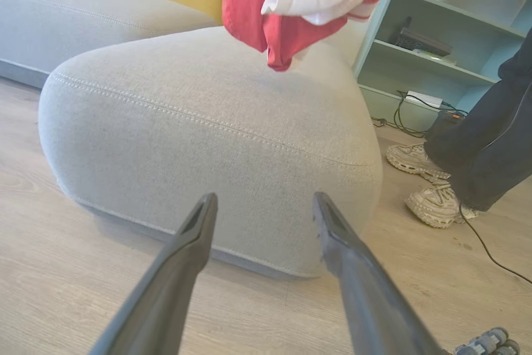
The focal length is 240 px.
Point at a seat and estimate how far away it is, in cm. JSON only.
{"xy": [194, 148], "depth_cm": 33.0}
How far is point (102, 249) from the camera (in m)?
0.484
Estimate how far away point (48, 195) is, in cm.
54.7
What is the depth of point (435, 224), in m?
0.816
